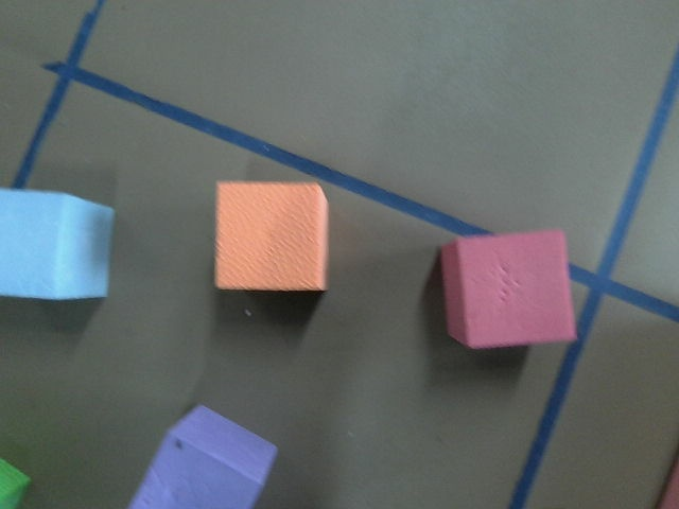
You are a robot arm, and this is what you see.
In this picture, how far from the camera is the surface at (411, 48)? Round it. Answer: Somewhere near 34 cm.
Find the distance between the surface at (261, 454) and the surface at (598, 132). Round it. Answer: They're about 31 cm apart.
Tell me the distance from the camera to the surface at (261, 454). Round it. Answer: Around 31 cm.
